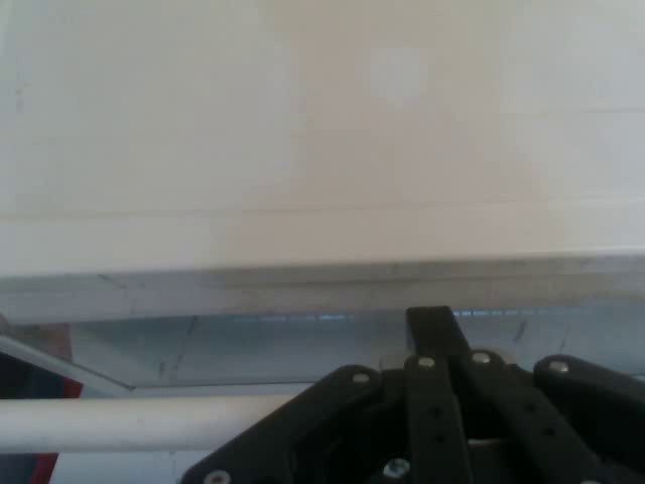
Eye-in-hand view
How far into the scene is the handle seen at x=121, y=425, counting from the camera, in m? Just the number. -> 0.197
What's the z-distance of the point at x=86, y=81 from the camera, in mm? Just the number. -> 233
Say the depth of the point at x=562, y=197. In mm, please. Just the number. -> 206
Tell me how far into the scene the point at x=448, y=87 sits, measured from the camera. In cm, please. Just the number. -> 22.4
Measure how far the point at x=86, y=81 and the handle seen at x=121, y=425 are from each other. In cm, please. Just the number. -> 12.8
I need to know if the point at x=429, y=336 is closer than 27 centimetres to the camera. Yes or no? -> Yes.
